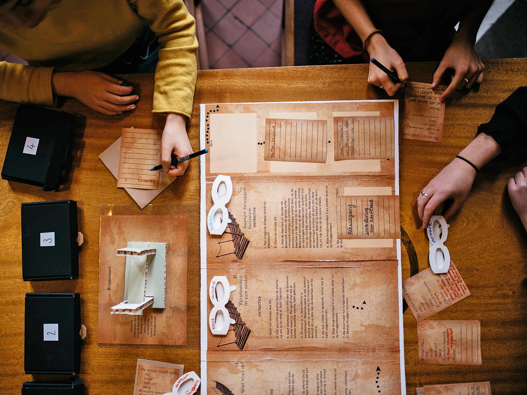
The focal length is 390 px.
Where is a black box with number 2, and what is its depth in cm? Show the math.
Pixel: (52, 333)
Opposite edges: (51, 373), (53, 293)
Apparent span = sqrt((53 - 51)^2 + (373 - 293)^2) = 80 px
Actual span: about 17.0 cm
Distance = focal length * actual span / apparent span = 390 * 17.0 / 80 = 82.9 cm
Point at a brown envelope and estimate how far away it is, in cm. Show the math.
Pixel: (133, 192)
Opposite edges: (104, 151), (157, 195)
Apparent span = sqrt((157 - 104)^2 + (195 - 151)^2) = 69 px
Actual span: about 15.0 cm
Distance = focal length * actual span / apparent span = 390 * 15.0 / 69 = 84.8 cm
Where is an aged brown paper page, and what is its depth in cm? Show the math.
Pixel: (253, 138)
Opposite edges: (202, 139), (395, 139)
Apparent span = 395 - 202 = 193 px
Actual span: about 41.8 cm
Distance = focal length * actual span / apparent span = 390 * 41.8 / 193 = 84.5 cm
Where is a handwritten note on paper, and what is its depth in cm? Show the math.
Pixel: (433, 292)
Opposite edges: (406, 301), (463, 281)
Apparent span = sqrt((463 - 406)^2 + (301 - 281)^2) = 60 px
Actual span: about 12.8 cm
Distance = focal length * actual span / apparent span = 390 * 12.8 / 60 = 83.2 cm
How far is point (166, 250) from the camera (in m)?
0.83
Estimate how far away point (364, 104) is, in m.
0.83
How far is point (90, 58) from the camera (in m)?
0.84
